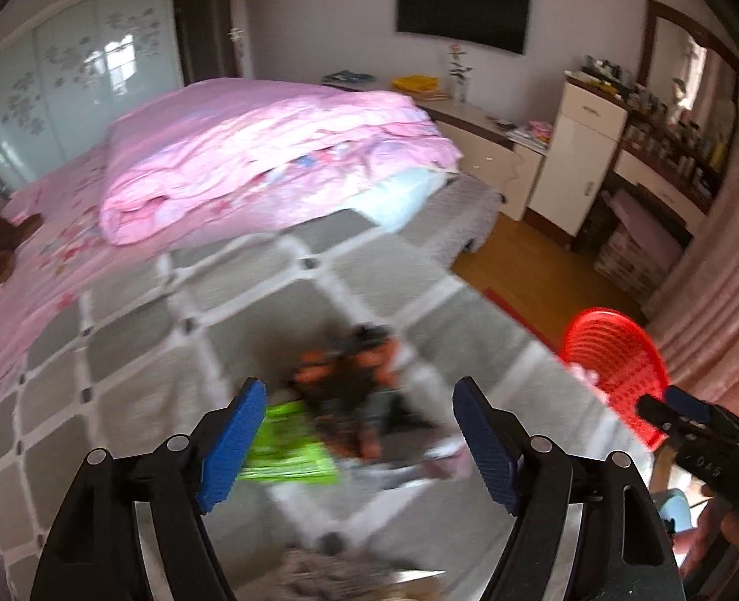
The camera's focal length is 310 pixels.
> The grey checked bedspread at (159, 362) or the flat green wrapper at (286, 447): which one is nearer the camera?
The flat green wrapper.
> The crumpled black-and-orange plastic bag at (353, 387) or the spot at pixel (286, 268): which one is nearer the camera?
The crumpled black-and-orange plastic bag at (353, 387).
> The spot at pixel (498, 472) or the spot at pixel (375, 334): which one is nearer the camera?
The spot at pixel (498, 472).
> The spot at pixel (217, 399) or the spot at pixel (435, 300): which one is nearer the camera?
The spot at pixel (217, 399).
